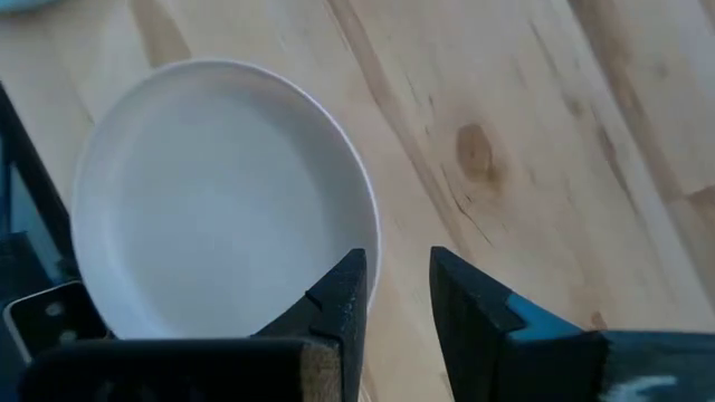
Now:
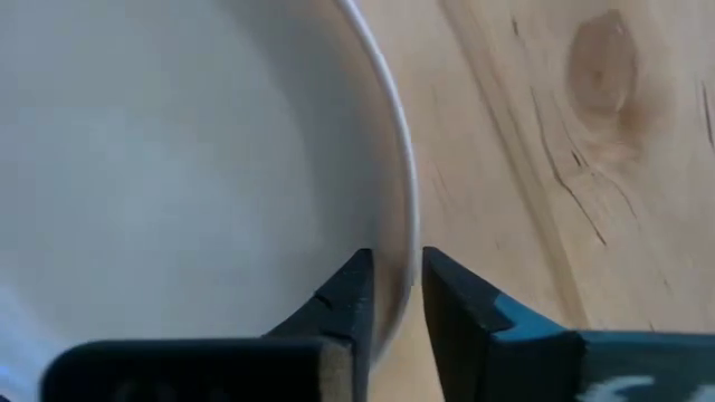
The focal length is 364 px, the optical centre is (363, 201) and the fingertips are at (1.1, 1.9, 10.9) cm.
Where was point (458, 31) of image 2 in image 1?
[398, 133]
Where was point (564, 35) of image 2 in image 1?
[452, 134]
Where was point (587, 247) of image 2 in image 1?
[481, 246]
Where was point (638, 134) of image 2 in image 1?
[498, 183]
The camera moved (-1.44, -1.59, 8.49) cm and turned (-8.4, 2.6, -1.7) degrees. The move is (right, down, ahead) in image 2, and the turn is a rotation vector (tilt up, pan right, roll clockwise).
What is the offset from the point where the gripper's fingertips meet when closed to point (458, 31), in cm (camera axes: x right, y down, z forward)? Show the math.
In image 1: (398, 133)
Lens distortion: small
Corrected for the turn = (398, 133) rotated by (8.4, -2.6, 1.7) degrees = (385, 77)
Disparity in x = 385 - 458 = -73 px
Pixels from centre = 385 - 363 = 22 px
Depth = (focal length * move right - pixels from centre * move ahead) / disparity = (364 * (-1.44) - 22 * 8.49) / (-73) = (-524.16 - 186.78) / (-73) = -710.94 / (-73) = 9.7 cm
Right of the camera = (x - centre x) * depth / focal length = (458 - 363) * 9.7 / 364 = 2.5 cm
Down from the camera = (y - centre y) * depth / focal length = (31 - 201) * 9.7 / 364 = -4.5 cm
From the fingertips = (right, down, depth) - fingertips = (2.5, -4.5, 9.7) - (1.1, 1.9, 10.9) = (1.4, -6.4, -1.2) cm
If I closed now, would that point be between the fingertips? no
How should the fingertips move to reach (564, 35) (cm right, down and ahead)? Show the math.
In image 1: (452, 134)
Lens distortion: small
Corrected for the turn = (452, 134) rotated by (8.4, -2.6, 1.7) degrees = (440, 80)
Disparity in x = 440 - 564 = -124 px
Pixels from centre = 440 - 363 = 77 px
Depth = (focal length * move right - pixels from centre * move ahead) / disparity = (364 * (-1.44) - 77 * 8.49) / (-124) = (-524.16 - 653.73) / (-124) = -1177.89 / (-124) = 9.5 cm
Right of the camera = (x - centre x) * depth / focal length = (564 - 363) * 9.5 / 364 = 5.2 cm
Down from the camera = (y - centre y) * depth / focal length = (35 - 201) * 9.5 / 364 = -4.3 cm
From the fingertips = (right, down, depth) - fingertips = (5.2, -4.3, 9.5) - (1.1, 1.9, 10.9) = (4.1, -6.2, -1.4) cm
If I closed now, would that point be between the fingertips? no
